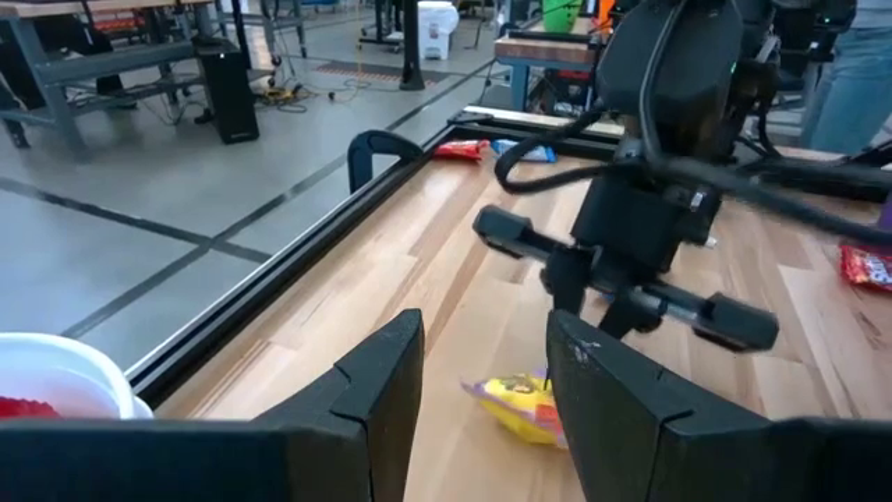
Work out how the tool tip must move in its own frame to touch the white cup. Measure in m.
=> 0.156 m left / 0.043 m down / 0.045 m forward.
